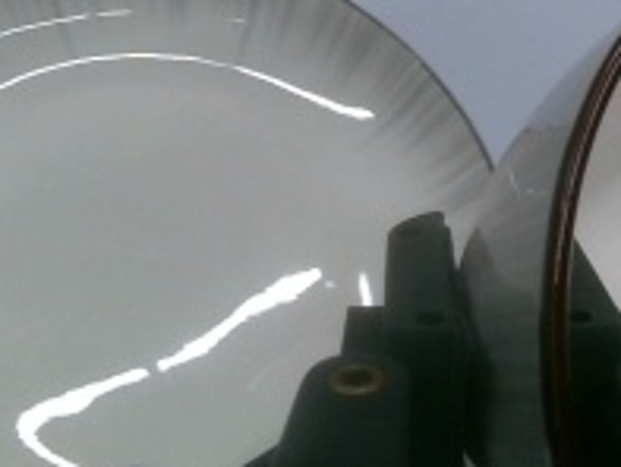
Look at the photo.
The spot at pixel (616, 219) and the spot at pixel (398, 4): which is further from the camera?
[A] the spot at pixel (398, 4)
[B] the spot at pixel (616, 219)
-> A
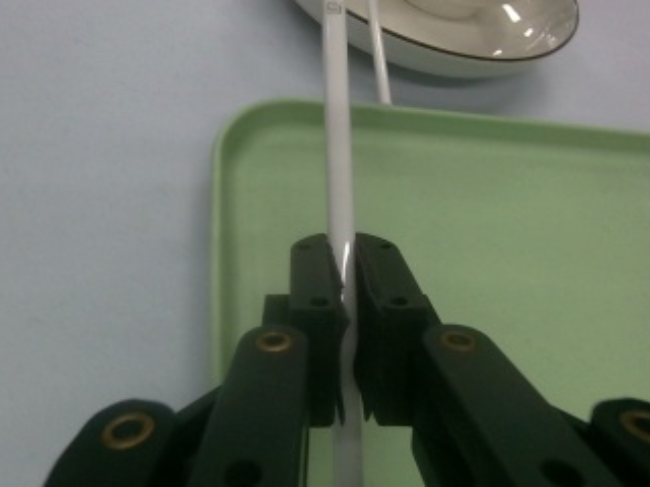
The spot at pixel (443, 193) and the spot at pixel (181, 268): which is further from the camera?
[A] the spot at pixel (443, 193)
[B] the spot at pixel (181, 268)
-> A
